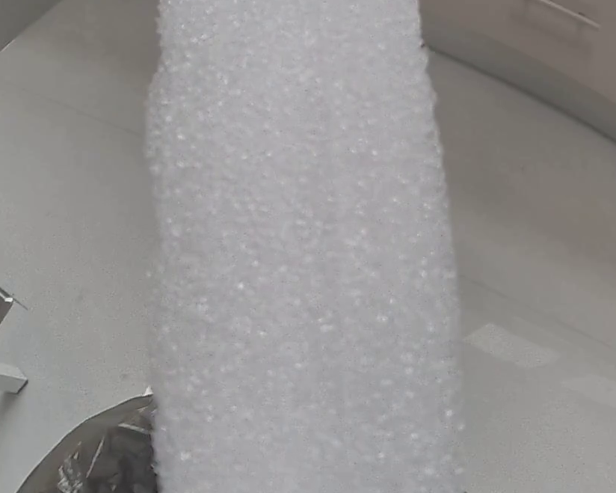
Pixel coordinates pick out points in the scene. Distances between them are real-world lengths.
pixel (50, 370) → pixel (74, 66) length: 23 inches
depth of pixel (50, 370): 17 inches
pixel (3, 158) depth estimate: 22 inches
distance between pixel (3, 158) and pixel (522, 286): 34 inches
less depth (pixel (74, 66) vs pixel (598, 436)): pixel (598, 436)
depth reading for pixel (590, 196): 24 inches
